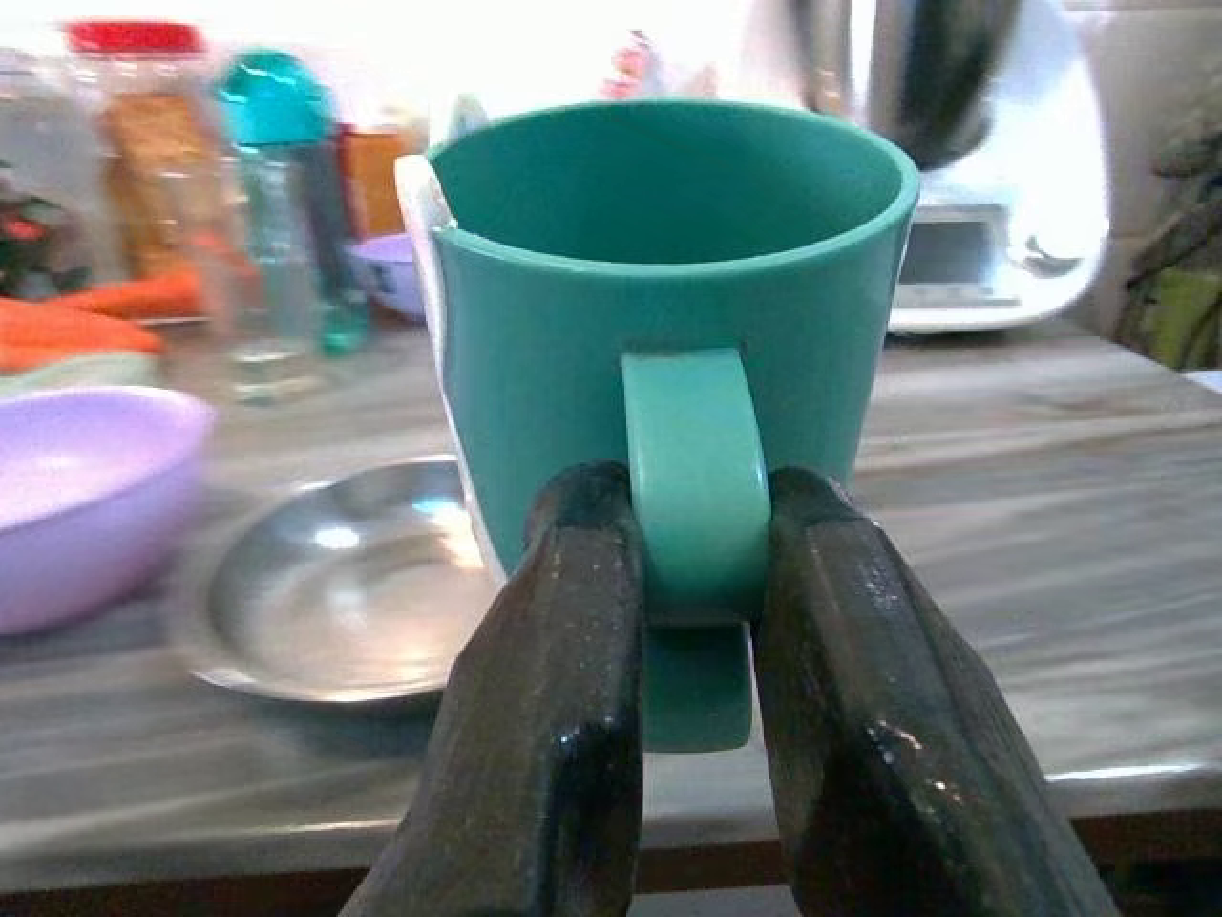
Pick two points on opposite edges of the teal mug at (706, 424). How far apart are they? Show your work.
Actual size ≈ 7.1 cm
Opposite edges: (435, 359), (853, 460)
Size in pixels = √((853 − 435)² + (460 − 359)²) = 430 px
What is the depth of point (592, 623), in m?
0.064
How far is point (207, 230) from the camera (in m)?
0.479
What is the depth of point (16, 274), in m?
0.663
